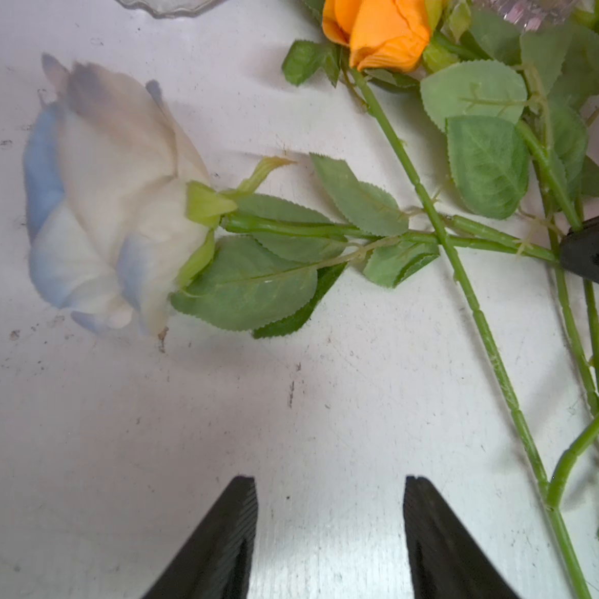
Quick one: lateral offset from the jaws to the white rose?
=> Maybe 0.055 metres left.
What is the distance between the camera and the white rose?
=> Roughly 0.088 metres from the viewpoint.
